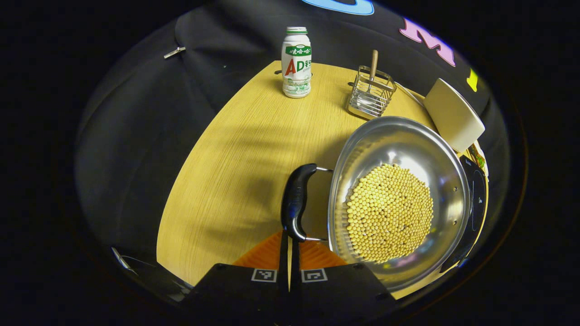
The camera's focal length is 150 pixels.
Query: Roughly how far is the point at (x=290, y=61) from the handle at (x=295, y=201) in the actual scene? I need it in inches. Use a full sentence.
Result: distance from the point at (x=290, y=61) to the handle at (x=295, y=201) is roughly 9 in
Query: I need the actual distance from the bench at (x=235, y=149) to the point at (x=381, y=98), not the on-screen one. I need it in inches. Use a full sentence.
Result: The distance from the bench at (x=235, y=149) to the point at (x=381, y=98) is 11 in.
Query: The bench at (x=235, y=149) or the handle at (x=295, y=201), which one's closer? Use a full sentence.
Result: Comparing the handle at (x=295, y=201) and the bench at (x=235, y=149), the smaller distance from the camera belongs to the handle.
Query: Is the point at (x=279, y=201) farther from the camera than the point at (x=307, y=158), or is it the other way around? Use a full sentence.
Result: Of the point at (x=279, y=201) and the point at (x=307, y=158), the more distant from the viewpoint is the point at (x=307, y=158).
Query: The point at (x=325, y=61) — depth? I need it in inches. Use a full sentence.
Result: From the viewpoint of this photo, the point at (x=325, y=61) is 16 in away.
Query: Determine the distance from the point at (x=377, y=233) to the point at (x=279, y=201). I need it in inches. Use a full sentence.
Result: As the crow flies, the point at (x=377, y=233) to the point at (x=279, y=201) is 6 in.
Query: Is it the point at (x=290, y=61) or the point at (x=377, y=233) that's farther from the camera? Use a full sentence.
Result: Of the point at (x=290, y=61) and the point at (x=377, y=233), the more distant from the viewpoint is the point at (x=290, y=61).
